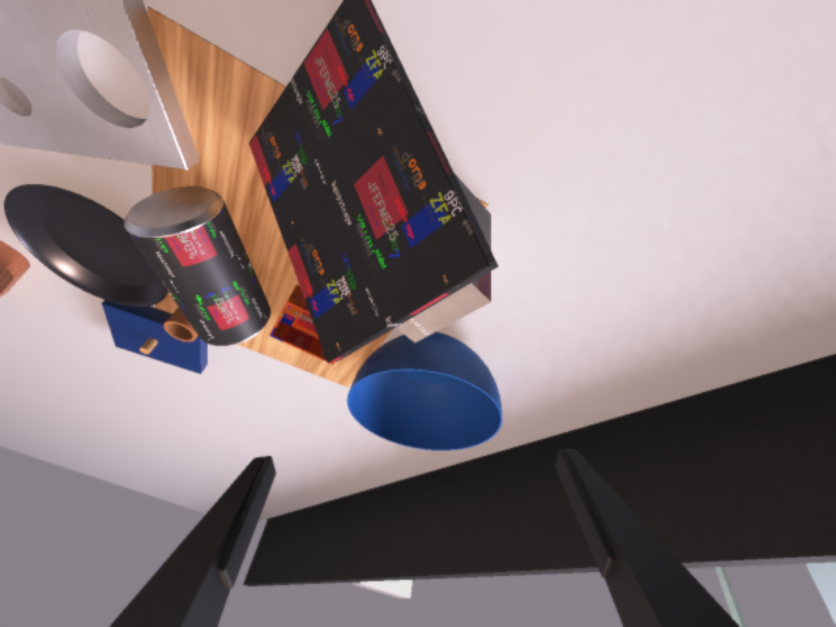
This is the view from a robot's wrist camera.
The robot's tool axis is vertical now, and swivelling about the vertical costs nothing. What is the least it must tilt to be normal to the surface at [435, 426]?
75°.

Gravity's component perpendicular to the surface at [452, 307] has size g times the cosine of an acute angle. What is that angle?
0°.

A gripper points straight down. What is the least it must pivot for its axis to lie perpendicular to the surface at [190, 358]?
0°.

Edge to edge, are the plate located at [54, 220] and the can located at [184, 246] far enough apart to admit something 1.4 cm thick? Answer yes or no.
Yes.

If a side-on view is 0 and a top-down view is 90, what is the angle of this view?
44°.

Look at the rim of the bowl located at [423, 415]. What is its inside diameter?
14.4 cm.

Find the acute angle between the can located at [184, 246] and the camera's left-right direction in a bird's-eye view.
88°.

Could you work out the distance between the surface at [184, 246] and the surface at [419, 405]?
28.3 cm.

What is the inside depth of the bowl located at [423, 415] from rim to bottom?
6.6 cm.

